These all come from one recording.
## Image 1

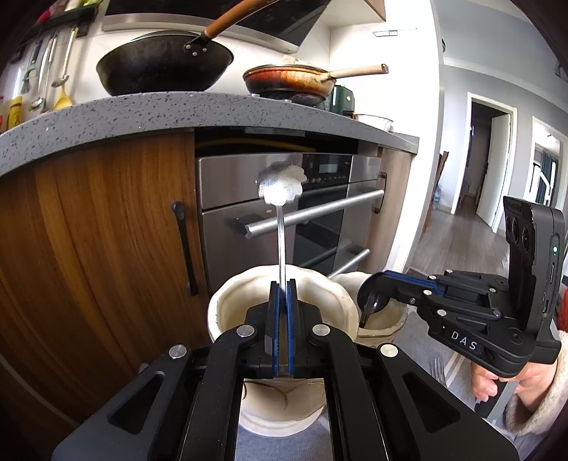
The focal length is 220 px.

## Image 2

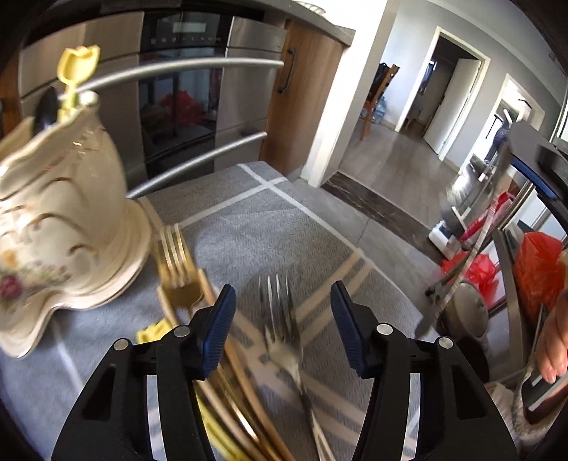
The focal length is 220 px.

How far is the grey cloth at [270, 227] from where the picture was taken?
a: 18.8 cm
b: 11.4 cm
a: 18.8 cm
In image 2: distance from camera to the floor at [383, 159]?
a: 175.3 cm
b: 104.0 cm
a: 175.3 cm
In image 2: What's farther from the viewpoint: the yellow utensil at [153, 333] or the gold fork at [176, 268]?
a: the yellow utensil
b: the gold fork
b: the gold fork
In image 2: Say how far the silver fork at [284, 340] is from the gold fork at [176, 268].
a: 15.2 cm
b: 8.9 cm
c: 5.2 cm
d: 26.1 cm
b: 8.9 cm
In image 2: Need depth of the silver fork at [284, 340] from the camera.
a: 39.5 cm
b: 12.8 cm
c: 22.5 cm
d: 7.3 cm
b: 12.8 cm
